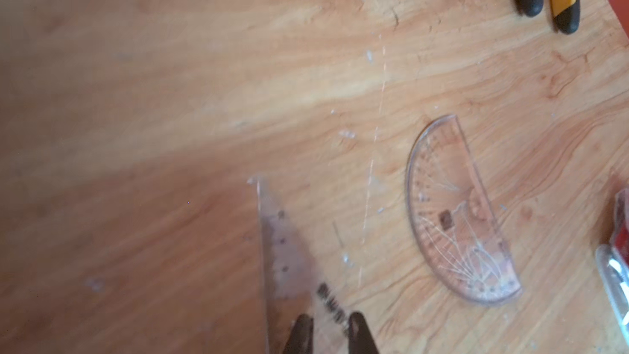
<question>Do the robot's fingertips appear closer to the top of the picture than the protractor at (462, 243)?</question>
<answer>No.</answer>
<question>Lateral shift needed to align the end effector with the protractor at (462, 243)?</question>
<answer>7.0 centimeters to the right.</answer>
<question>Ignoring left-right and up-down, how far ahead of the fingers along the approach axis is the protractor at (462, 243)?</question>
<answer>5.4 centimeters.</answer>
